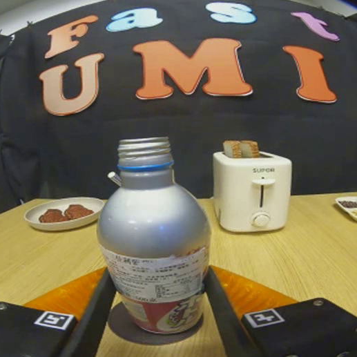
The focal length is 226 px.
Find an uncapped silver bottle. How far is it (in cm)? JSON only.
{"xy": [154, 231], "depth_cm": 9.9}
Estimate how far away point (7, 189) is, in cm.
102.7
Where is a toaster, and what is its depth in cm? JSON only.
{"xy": [252, 191], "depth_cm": 36.2}
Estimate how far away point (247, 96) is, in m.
0.62
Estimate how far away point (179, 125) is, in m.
0.74
